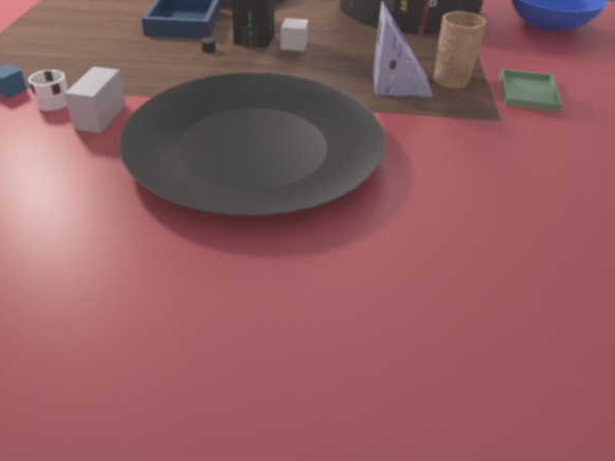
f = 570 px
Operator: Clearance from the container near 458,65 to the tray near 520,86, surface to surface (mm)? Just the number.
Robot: 38
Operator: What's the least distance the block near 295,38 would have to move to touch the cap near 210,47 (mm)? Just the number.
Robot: 86
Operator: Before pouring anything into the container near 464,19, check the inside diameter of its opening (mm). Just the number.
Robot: 43
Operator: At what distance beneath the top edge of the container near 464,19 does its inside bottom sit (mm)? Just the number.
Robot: 73
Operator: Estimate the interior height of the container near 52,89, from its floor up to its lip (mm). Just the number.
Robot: 25
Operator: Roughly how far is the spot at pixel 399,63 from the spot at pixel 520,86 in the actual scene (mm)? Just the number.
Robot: 162
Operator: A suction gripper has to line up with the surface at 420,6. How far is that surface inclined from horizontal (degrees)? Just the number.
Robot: 90
